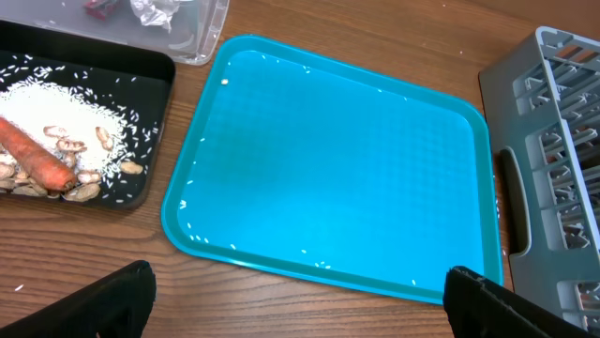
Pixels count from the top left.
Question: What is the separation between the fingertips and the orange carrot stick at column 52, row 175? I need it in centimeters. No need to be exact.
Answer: 30 centimeters in a straight line.

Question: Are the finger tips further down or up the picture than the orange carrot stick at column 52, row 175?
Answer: In the picture, the finger tips appear further down.

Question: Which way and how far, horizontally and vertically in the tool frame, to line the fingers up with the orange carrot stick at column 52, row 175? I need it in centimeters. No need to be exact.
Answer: To center the orange carrot stick at column 52, row 175 on the tool axis, the gripper moves 23 centimeters to the left and 6 centimeters down.

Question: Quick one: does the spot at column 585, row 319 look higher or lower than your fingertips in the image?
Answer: The spot at column 585, row 319 is lower in the image.

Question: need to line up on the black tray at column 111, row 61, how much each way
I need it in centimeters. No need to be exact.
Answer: Approximately 23 centimeters to the left and 3 centimeters up.

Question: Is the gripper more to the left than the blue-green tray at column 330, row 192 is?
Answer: Yes.

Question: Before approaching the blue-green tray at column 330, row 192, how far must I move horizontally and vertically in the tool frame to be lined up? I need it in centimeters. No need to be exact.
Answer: To line the gripper up with the blue-green tray at column 330, row 192 in its own frame, it should move 4 centimeters to the right and 12 centimeters down.

